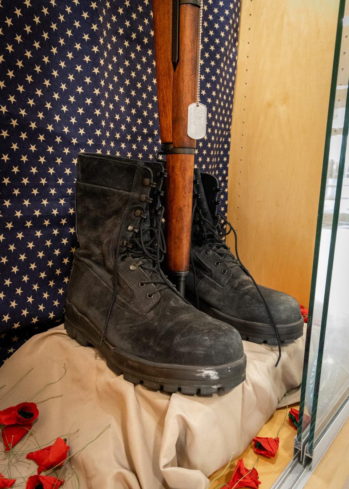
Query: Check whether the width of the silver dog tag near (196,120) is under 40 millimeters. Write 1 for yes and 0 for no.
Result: 1
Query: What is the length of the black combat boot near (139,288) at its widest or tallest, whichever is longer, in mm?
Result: Around 340 millimeters.
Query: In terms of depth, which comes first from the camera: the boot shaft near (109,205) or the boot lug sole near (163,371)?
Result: The boot lug sole.
